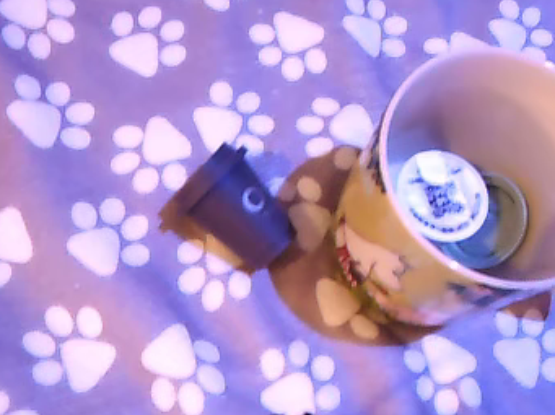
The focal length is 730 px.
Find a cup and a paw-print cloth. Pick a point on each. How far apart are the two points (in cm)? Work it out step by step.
Cup: pixel (503, 109), depth ≈ 26.2 cm
Paw-print cloth: pixel (0, 373), depth ≈ 25.7 cm
Gap in the image plane ≈ 20.0 cm
Depth gap = 26.2 - 25.7 = 0.5 cm
Distance = sqrt(gap in the image plane^2 + depth gap^2) = sqrt(20.0^2 + 0.5^2) = 20.0 cm
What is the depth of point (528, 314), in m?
0.30
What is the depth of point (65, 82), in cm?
29.3
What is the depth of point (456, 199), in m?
0.26
